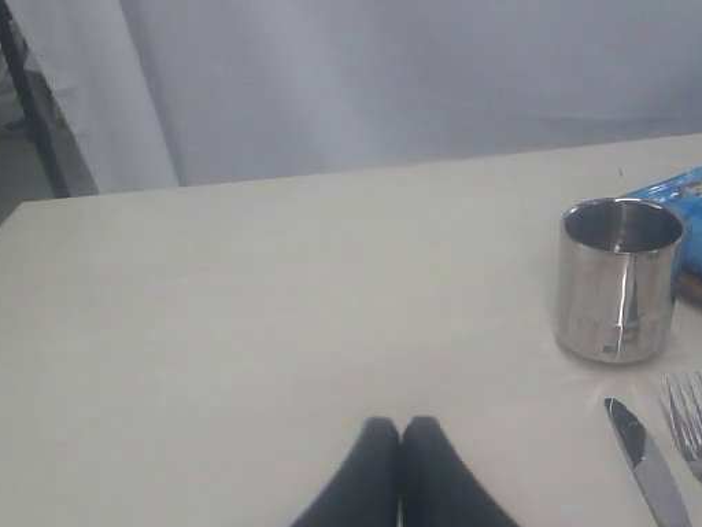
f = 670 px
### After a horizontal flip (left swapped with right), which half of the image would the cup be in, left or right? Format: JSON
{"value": "left"}

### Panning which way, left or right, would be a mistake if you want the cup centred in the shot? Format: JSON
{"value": "left"}

